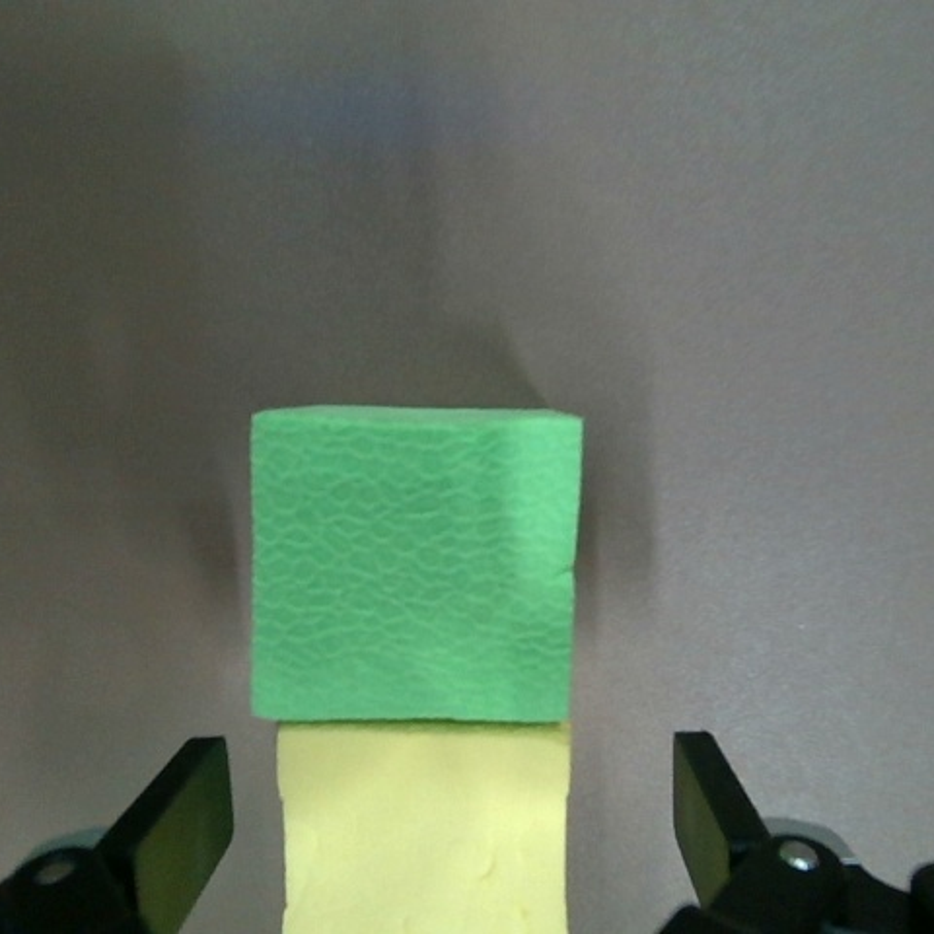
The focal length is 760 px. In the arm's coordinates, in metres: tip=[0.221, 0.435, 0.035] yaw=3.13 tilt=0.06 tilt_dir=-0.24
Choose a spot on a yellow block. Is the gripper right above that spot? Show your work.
Yellow block: at (427, 827)
Going straight down, the gripper lands at: (453, 744)
Error right in the picture ≈ -0.003 m
Error up in the picture ≈ -0.008 m
Picture right, in the arm's axes = (cos(yaw), sin(yaw)) = (cos(3.13), sin(3.13)) = (-1.000, 0.012)
Picture up, in the arm's axes = (-sin(yaw), cos(yaw)) = (-0.012, -1.000)
Move = error right × picture right + error up × picture up = -0.003 × (-1.000, 0.012) + (-0.008) × (-0.012, -1.000) = (0.003, 0.008) m
New position = tip + move = (0.221, 0.435) + (0.003, 0.008) = (0.224, 0.443) m
Distance to move = √(0.003² + 0.008²) = 0.009 m
Lined up (within 0.02 m)? 0.009 < 0.02, so yes
